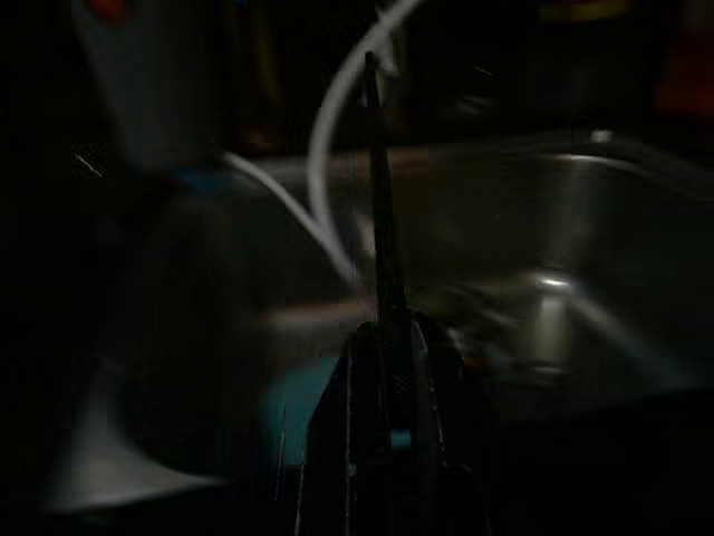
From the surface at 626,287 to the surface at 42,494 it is 53.1 centimeters.
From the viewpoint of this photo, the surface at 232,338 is 49.9 centimeters away.
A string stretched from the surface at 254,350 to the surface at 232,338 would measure 3.0 centimeters.
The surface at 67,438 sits 20.7 centimeters from the camera.
